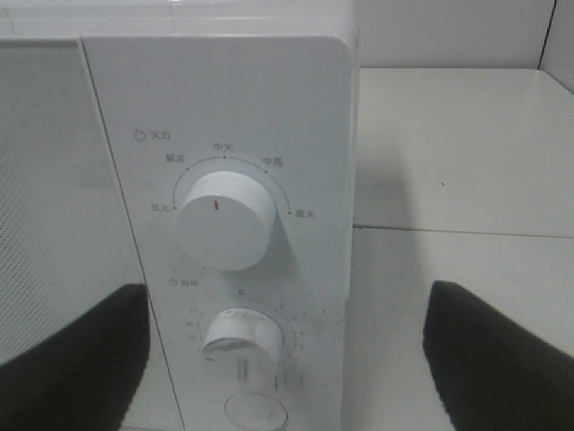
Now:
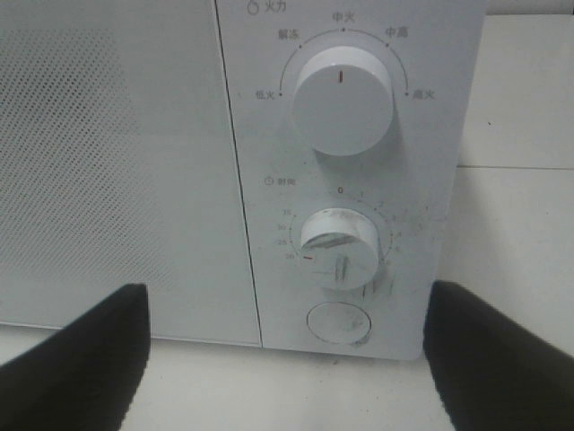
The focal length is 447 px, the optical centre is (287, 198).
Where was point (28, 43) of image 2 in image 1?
out of view
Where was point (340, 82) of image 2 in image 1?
[216, 209]
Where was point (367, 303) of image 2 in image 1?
[280, 394]
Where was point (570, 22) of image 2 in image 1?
[534, 76]
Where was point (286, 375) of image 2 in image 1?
out of view
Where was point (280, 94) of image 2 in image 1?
[174, 207]
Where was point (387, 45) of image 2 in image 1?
[265, 171]
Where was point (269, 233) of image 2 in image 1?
[179, 329]
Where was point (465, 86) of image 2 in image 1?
[341, 208]
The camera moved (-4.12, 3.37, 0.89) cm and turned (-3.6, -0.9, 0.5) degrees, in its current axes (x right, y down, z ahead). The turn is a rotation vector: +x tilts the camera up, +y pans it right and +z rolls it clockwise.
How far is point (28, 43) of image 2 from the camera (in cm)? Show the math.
Match in image 1: out of view, so can't triangulate
Estimated depth ≈ 18.2 cm
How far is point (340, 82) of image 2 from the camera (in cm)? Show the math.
Match in image 1: (216, 209)
Lens distortion: small
With the camera's turn undone = (216, 209) rotated by (3.6, 0.9, -0.5) degrees = (223, 181)
Parallax in x = 223 − 340 = -117 px
Pixels from centre = 223 − 287 = -64 px
Depth = (focal length × move right − pixels from centre × move ahead) / parallax = (447 × (-4.12) − (-64) × 0.89) / (-117) = (-1841.64 − (-56.96)) / (-117) = -1784.68 / (-117) = 15.3 cm
